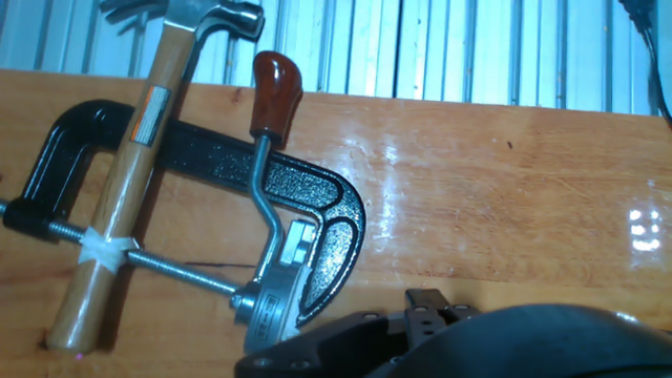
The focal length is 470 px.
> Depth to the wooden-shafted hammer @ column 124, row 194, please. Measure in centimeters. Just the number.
38.9
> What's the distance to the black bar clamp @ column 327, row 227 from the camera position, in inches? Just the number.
16.5
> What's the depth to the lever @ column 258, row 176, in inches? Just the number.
15.8
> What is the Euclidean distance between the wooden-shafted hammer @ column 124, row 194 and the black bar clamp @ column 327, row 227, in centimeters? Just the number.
16.9
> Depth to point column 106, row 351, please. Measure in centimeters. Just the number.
41.5
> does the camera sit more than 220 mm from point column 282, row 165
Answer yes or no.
yes
